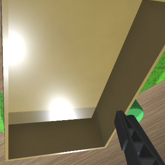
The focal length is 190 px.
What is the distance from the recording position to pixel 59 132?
0.392 meters

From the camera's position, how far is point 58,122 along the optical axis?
41.1 cm

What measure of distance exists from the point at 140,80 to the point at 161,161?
0.594 ft

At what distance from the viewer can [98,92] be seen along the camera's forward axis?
39.7 cm

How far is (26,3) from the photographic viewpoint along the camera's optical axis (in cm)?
24.1

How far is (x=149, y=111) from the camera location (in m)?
2.391

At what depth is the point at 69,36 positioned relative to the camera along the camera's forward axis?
0.291 meters

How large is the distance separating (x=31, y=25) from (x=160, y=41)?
0.559ft

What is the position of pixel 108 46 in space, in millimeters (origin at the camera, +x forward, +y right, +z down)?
(329, 42, -58)

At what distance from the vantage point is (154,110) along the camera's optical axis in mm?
2405

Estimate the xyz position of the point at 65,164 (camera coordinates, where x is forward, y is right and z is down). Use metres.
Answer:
(2.661, -0.246, 1.168)

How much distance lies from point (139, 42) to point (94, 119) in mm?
206

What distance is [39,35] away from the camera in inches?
10.78
